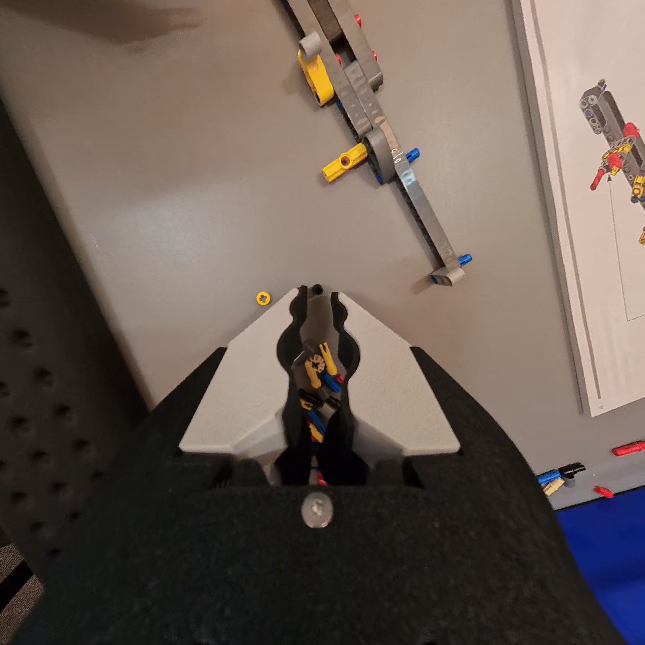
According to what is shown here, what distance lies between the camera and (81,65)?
128 millimetres

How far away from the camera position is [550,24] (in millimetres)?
133

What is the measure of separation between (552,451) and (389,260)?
0.603 feet

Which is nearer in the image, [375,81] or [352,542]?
[352,542]

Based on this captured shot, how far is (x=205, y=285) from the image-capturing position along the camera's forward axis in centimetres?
15.4

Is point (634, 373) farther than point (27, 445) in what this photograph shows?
Yes

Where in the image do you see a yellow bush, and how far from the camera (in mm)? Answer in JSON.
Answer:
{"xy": [262, 298], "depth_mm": 158}

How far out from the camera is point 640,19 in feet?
0.440

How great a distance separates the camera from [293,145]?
14.2 cm

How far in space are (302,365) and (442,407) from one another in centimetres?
10.5

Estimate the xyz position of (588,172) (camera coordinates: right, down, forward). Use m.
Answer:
(0.147, -0.083, 0.150)

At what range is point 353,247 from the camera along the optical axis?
15.5 cm

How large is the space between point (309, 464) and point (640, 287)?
0.773 ft

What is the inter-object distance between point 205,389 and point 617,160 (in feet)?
0.773

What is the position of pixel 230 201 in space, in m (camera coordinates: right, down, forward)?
(-0.049, -0.065, 0.146)

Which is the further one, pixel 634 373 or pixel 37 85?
pixel 634 373

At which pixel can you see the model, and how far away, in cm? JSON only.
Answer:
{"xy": [384, 150], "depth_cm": 13.2}

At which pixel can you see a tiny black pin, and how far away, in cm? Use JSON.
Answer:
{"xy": [316, 288], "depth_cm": 15.6}

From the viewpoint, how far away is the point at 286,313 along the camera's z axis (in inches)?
4.41

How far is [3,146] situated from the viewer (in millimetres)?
123
